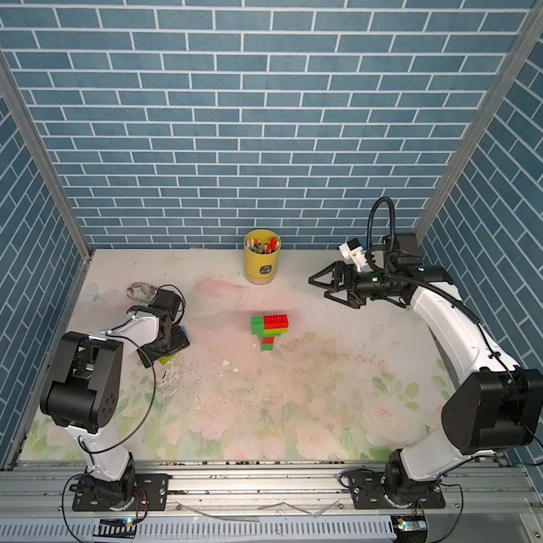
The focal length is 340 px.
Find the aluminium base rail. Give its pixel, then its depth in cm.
(7, 491), 76.5 cm
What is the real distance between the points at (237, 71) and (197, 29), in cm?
12.2
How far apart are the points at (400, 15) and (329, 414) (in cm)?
93.4
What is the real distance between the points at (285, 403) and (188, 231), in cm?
66.4
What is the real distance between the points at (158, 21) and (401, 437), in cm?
111.9
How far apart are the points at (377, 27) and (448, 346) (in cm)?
69.6
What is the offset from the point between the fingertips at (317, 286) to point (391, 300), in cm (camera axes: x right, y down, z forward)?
12.0, 2.6, -12.5
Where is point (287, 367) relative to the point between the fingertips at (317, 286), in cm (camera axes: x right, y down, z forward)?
-4.9, 23.0, 14.1
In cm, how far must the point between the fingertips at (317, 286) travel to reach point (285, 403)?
32.2
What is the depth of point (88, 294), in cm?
111.7
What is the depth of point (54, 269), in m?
1.067
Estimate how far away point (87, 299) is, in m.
1.104
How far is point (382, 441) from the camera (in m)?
0.829
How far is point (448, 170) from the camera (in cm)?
100.4
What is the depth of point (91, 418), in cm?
48.2
